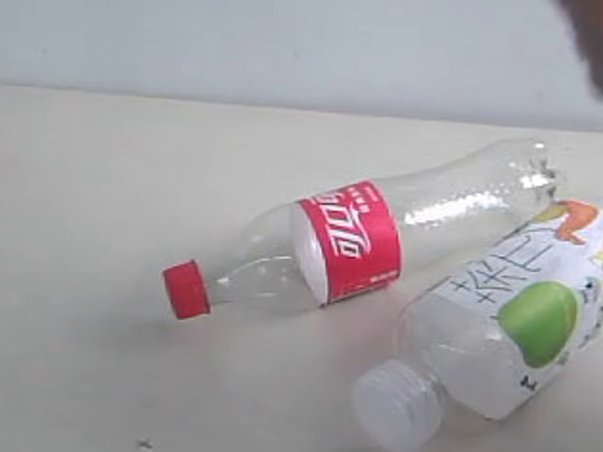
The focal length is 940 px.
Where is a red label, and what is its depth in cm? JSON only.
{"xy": [351, 219], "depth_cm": 54.3}
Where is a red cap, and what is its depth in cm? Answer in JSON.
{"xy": [186, 282], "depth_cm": 53.0}
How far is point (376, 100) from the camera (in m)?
0.795
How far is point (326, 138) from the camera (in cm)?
75.4
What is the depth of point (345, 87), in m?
0.797
